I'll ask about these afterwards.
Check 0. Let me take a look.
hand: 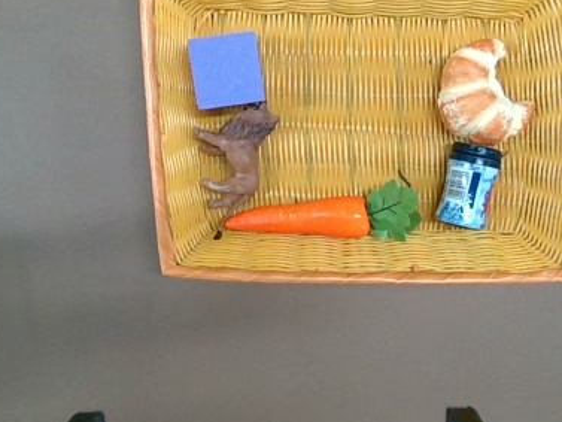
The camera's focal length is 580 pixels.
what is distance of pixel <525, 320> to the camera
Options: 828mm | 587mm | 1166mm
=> 587mm
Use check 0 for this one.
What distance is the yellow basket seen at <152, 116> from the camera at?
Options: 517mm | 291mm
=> 517mm
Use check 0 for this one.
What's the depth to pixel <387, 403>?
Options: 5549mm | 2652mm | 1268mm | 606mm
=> 606mm
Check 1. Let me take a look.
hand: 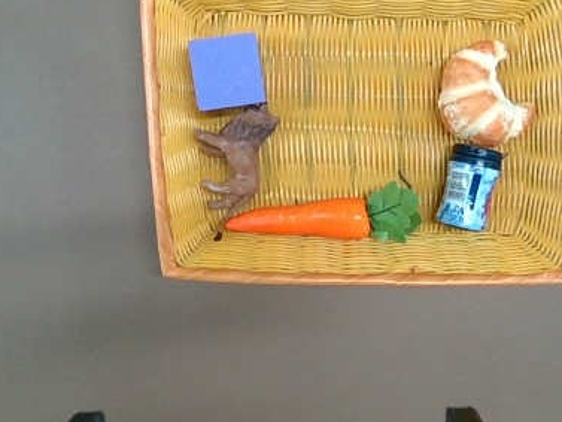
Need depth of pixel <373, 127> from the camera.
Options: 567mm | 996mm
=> 567mm
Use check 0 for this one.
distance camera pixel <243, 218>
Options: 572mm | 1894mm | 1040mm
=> 572mm
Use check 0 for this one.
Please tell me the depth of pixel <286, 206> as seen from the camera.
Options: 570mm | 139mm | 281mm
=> 570mm
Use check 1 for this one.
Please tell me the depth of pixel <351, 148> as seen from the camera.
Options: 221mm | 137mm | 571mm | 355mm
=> 571mm
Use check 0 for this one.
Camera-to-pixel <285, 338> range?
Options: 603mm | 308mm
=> 603mm
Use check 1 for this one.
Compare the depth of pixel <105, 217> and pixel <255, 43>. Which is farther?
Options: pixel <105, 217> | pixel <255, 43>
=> pixel <105, 217>
